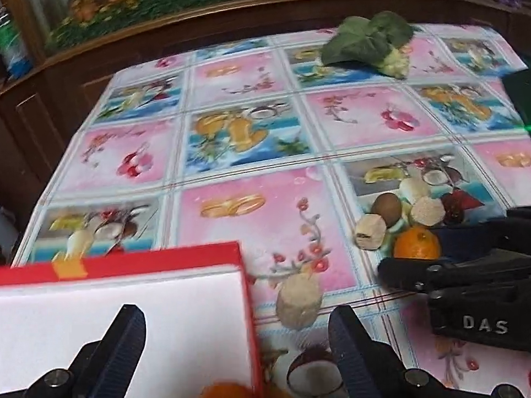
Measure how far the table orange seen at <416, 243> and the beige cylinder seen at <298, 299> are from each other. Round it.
0.08 metres
